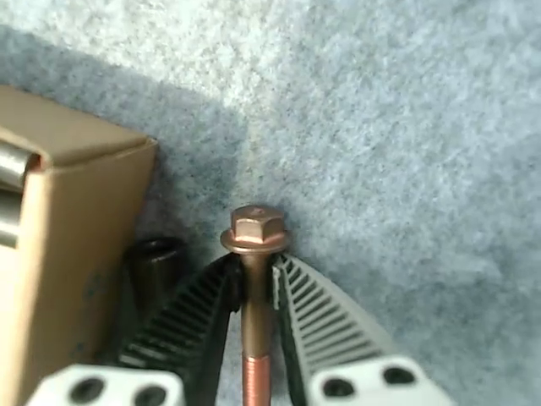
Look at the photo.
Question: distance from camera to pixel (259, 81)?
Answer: 10.8cm, roughly.

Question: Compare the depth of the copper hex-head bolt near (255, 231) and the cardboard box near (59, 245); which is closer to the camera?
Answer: The cardboard box.

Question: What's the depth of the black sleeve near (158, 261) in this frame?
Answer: 11.2cm.

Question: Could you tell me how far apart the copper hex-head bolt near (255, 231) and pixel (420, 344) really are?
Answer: ~7.0cm

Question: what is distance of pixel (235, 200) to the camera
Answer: It's roughly 11.9cm from the lens.

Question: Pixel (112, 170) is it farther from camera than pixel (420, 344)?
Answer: no

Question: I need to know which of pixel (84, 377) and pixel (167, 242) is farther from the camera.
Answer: Pixel (167, 242) is farther.

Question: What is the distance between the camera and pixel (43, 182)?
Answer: About 6.9cm.

